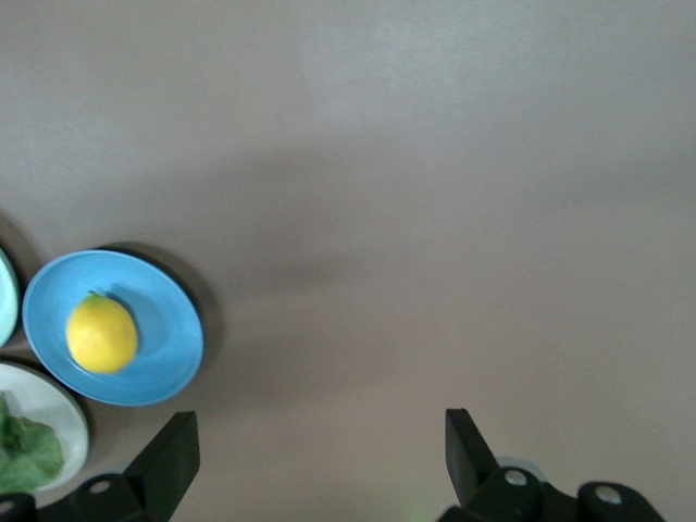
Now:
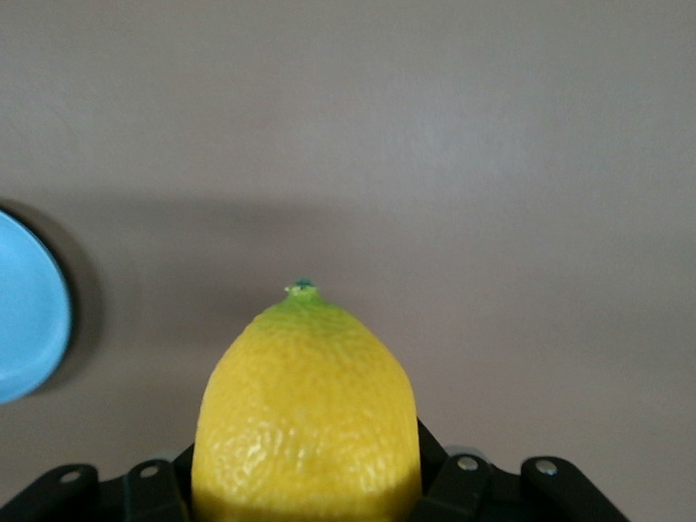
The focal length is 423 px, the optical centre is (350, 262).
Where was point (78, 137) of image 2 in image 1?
[160, 176]
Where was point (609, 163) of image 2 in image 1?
[627, 49]
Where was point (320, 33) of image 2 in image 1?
[330, 19]
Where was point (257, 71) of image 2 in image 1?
[286, 72]
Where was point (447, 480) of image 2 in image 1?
on the gripper
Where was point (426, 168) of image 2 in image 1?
[455, 109]
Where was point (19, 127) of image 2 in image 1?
[113, 183]
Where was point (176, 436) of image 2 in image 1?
[309, 389]
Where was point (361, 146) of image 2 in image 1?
[393, 108]
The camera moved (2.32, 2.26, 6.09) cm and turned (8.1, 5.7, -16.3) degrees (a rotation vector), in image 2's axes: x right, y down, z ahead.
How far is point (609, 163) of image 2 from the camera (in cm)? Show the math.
Match in image 1: (627, 49)
Lens distortion: small
With the camera's turn undone = (627, 49) rotated by (-8.1, -5.7, 16.3) degrees = (595, 199)
Shift in y = 199 - 163 = 36 px
Pixels from centre = 199 - 262 = -63 px
Depth = (focal length · move down - pixels from centre · move ahead) / shift = (423 · 2.26 - (-63) · 6.09) / 36 = (955.98 - (-383.67)) / 36 = 1339.65 / 36 = 37.2 cm
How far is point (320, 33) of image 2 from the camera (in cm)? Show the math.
Match in image 1: (330, 19)
Lens distortion: small
With the camera's turn undone = (330, 19) rotated by (-8.1, -5.7, 16.3) degrees = (348, 90)
Shift in y = 90 - 33 = 57 px
Pixels from centre = 90 - 262 = -172 px
Depth = (focal length · move down - pixels from centre · move ahead) / shift = (423 · 2.26 - (-172) · 6.09) / 57 = (955.98 - (-1047.48)) / 57 = 2003.46 / 57 = 35.1 cm
